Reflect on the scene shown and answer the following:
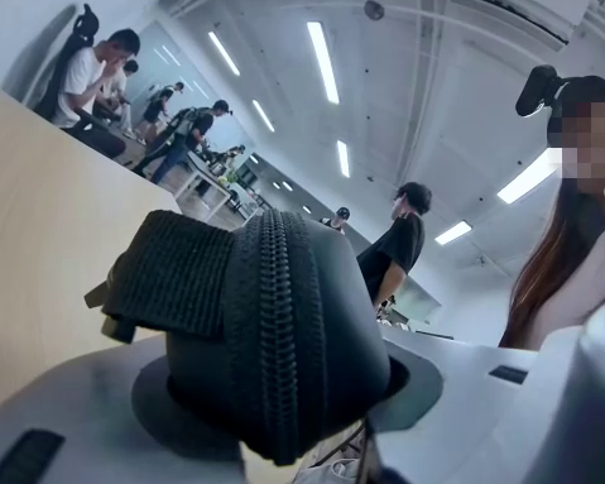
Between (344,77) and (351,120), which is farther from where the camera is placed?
(351,120)

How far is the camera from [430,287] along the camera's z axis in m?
4.275

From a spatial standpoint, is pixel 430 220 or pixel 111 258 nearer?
pixel 111 258

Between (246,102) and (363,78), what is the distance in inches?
146.83

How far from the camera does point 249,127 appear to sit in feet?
16.624

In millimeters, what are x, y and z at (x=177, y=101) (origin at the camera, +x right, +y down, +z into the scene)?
(-2953, -3335, 3309)

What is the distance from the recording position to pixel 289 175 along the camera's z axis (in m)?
5.154

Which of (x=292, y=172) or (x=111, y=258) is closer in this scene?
(x=111, y=258)

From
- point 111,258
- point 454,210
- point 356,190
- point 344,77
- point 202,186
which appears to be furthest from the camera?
point 356,190

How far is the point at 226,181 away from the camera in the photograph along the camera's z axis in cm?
262.9

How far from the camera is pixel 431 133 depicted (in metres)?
2.288

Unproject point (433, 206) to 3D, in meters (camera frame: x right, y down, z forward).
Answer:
(2.787, -0.700, 3.620)

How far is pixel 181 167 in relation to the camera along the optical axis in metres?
3.915

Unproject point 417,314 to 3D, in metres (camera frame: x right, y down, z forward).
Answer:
(2.881, 1.828, 4.365)

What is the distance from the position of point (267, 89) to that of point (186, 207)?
401.8cm

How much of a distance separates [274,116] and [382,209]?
4.058 metres

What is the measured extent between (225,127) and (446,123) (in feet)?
16.993

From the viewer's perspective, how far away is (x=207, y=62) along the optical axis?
3197mm

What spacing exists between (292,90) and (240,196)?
3.053 metres

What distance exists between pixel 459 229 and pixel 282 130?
509.1cm

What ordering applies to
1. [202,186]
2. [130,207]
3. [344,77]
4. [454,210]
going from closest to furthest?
1. [130,207]
2. [344,77]
3. [454,210]
4. [202,186]

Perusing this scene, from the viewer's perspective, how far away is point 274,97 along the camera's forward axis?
433.3 cm

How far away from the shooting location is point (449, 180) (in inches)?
108.14
